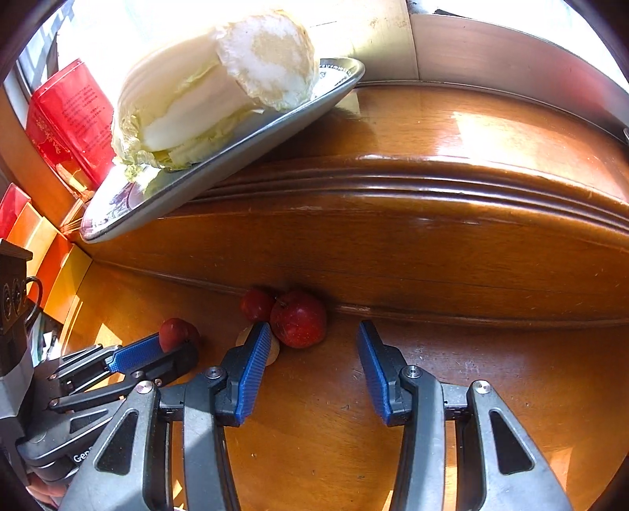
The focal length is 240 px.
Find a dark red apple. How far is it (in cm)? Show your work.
Location: (298, 316)
Endpoints: (298, 290), (298, 348)
Size in pixels = 348 - 290 = 58 px
True size ≈ 3.2 cm
Depth = focal length * true size / size in pixels = 240 * 3.2 / 58 = 13.2 cm
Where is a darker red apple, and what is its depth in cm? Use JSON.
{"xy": [175, 330], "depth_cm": 14.0}
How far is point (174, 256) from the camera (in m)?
0.16
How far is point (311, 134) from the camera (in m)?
0.09
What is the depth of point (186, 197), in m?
0.06
